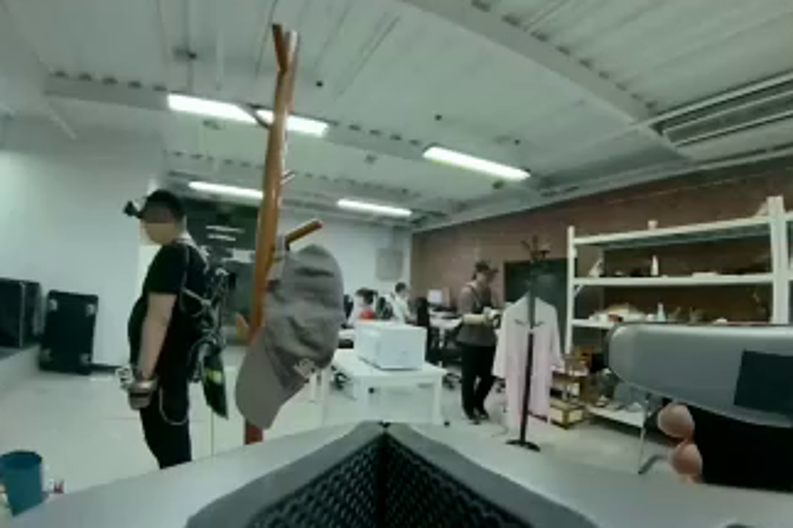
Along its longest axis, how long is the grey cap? 11.1 inches.
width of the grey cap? 4.2 inches.
